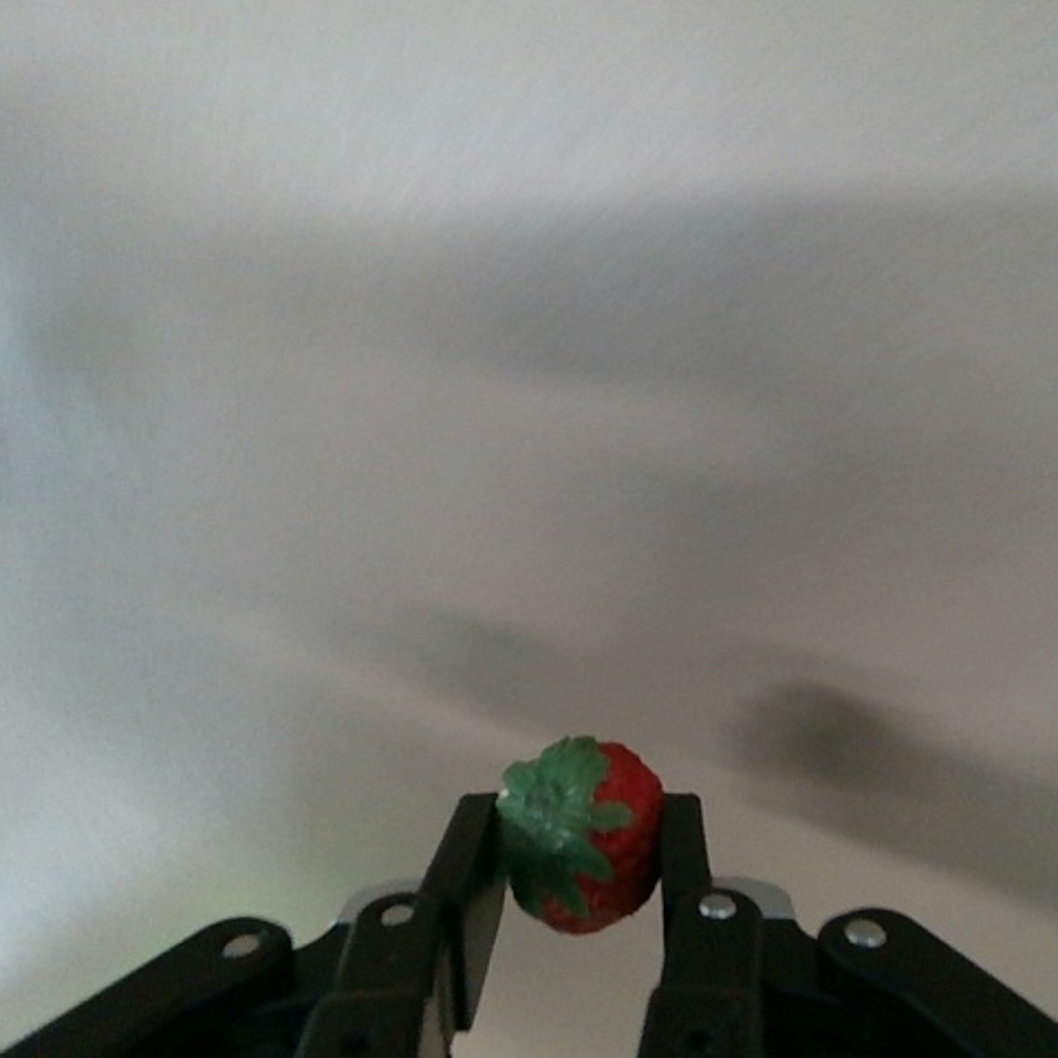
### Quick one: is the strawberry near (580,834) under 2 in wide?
yes

